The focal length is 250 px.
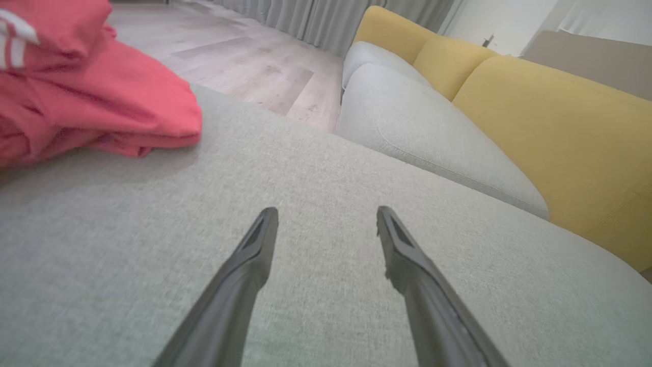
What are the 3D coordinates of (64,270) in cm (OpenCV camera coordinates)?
(-14.0, 4.0, 12.6)

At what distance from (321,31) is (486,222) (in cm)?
351.6

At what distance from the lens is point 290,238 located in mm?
191

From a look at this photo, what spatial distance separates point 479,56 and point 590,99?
2.835 ft

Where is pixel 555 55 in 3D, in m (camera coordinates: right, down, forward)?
(1.209, -0.736, 1.250)

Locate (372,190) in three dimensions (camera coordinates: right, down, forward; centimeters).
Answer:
(5.2, -0.5, 28.2)

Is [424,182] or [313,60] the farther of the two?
[313,60]

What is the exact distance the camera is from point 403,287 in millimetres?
82

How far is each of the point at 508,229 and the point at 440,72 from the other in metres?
1.76

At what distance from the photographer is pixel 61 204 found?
0.15 meters

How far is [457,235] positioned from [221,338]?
27.3 centimetres

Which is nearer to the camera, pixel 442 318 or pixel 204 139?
pixel 442 318

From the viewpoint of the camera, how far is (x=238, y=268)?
0.242 ft

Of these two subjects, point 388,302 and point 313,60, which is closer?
point 388,302

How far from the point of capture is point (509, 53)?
5.215ft

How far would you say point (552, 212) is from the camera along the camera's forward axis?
689 millimetres

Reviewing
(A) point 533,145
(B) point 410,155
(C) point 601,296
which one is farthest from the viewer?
(A) point 533,145

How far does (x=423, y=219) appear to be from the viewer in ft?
0.90

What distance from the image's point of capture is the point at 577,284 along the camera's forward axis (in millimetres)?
290

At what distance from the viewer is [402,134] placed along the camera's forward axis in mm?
603

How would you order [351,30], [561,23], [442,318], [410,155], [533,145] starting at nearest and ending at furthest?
[442,318] < [410,155] < [533,145] < [561,23] < [351,30]

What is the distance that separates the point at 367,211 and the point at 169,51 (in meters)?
1.64

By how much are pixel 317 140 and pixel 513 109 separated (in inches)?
40.46
